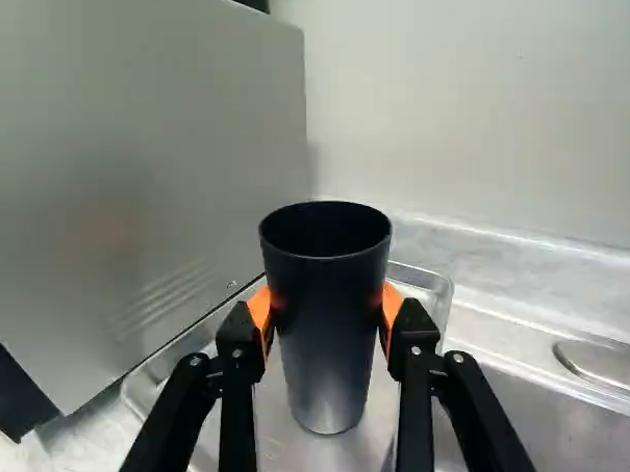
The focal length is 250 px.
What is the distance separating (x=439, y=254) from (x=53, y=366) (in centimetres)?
42.1

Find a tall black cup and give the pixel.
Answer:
(327, 330)

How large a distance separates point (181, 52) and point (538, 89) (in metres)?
0.36

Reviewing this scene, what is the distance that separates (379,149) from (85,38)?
0.33 meters

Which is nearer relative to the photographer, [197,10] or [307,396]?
[307,396]

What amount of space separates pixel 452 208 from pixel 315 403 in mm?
316

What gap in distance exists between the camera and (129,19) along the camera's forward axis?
0.551 ft

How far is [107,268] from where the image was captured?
19.1cm

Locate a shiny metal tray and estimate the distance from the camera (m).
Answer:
(439, 287), 0.333 m

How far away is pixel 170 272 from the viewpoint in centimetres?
23.5

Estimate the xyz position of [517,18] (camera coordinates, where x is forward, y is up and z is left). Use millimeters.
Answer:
(254, 232, -215)

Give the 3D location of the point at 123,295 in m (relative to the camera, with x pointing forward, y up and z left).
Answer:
(0.205, -0.049, 0.155)

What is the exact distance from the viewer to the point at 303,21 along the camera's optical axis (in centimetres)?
37.3

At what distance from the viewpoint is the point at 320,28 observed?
14.33 inches

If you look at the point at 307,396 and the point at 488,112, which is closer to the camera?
the point at 307,396

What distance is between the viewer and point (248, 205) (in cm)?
29.8

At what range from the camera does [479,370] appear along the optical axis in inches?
4.27

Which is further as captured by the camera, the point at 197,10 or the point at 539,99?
the point at 539,99

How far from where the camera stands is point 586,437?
20.5cm
